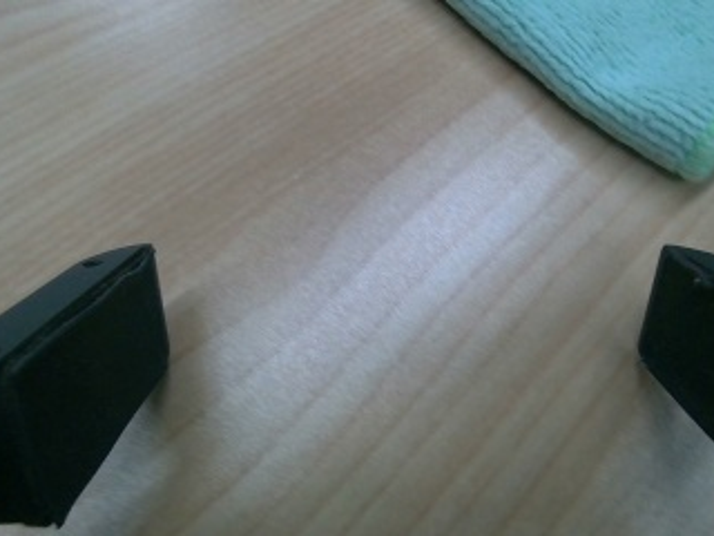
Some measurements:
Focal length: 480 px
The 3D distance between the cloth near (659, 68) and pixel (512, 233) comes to 5.8 centimetres.
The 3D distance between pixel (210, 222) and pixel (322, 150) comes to 3.1 centimetres.
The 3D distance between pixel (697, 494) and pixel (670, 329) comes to 3.4 centimetres.
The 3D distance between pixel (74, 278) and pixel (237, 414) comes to 3.9 centimetres.
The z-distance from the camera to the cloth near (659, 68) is 11.5 centimetres.
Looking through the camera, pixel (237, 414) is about 9.2 centimetres away.
